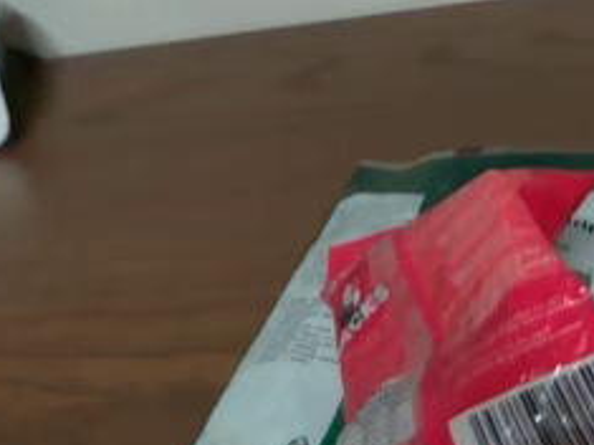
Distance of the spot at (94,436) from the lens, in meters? Roughly 0.317 m.
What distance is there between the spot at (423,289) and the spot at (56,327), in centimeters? 19.1 cm
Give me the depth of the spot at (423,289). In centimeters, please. It's 25.1 cm away.
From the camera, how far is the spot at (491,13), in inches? Estimated at 22.7 in.
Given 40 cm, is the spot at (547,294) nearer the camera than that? yes
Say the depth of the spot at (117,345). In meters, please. 0.356 m from the camera.
